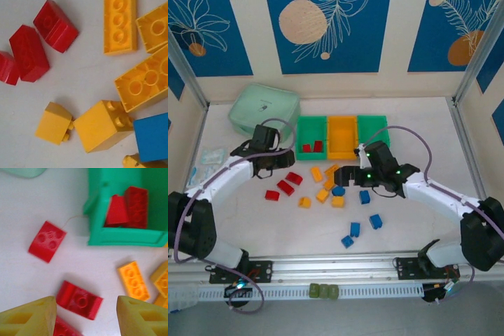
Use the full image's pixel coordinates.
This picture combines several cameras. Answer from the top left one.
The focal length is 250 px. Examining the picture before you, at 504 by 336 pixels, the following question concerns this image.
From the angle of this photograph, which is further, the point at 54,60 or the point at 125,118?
the point at 54,60

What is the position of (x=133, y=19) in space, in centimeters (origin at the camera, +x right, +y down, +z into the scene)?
(4.6, -5.9, 22.6)

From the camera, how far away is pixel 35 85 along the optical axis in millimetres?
320

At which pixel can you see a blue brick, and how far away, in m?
(164, 135), 0.173 m

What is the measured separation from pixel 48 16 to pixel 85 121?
0.437ft

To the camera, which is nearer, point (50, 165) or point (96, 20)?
point (96, 20)

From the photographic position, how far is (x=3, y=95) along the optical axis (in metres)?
0.36

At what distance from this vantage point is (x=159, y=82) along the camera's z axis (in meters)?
0.19

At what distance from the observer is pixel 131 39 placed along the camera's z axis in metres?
0.22

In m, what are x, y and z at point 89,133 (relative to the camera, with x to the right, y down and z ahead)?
(0.005, 0.043, 0.217)

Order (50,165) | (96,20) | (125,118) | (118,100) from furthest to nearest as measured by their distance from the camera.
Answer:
1. (50,165)
2. (96,20)
3. (118,100)
4. (125,118)

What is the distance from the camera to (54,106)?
275mm

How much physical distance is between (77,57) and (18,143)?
5.58 inches

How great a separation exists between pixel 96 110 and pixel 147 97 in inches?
1.76

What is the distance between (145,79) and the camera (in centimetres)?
19.8

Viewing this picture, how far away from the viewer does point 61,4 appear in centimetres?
30.7

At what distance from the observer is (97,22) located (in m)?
0.27

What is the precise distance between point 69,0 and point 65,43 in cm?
5.7
